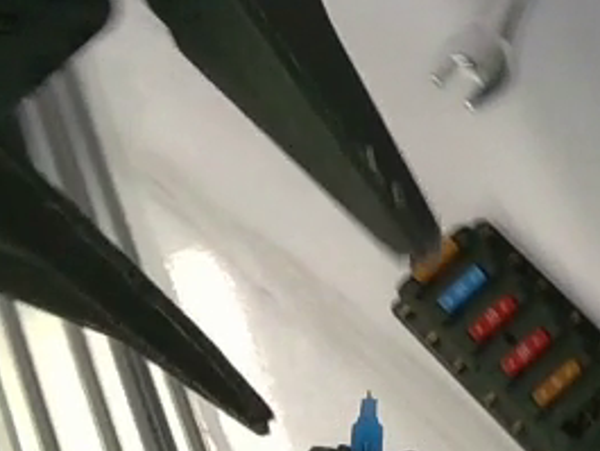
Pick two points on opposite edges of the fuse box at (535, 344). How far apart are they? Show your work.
True size ~ 4.9 cm
Endpoints: (480, 400), (573, 307)
Size in pixels = sqrt((573 - 480)**2 + (400 - 307)**2) = 132 px
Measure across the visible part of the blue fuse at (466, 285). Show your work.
True size ~ 2.0 cm
Endpoints: (443, 309), (483, 269)
Size in pixels = sqrt((483 - 443)**2 + (309 - 269)**2) = 57 px
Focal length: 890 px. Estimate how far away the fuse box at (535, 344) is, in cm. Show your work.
Depth = focal length * true size / size in pixels = 890 * 4.9 / 132 = 33.0 cm
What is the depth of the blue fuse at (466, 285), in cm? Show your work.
Depth = focal length * true size / size in pixels = 890 * 2.0 / 57 = 31.2 cm
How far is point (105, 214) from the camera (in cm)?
41.2
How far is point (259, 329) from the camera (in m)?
0.38
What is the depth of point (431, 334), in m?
0.34
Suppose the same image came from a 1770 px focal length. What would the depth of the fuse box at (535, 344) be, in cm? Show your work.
Depth = focal length * true size / size in pixels = 1770 * 4.9 / 132 = 65.7 cm
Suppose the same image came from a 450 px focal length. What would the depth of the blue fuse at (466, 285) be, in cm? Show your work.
Depth = focal length * true size / size in pixels = 450 * 2.0 / 57 = 15.8 cm
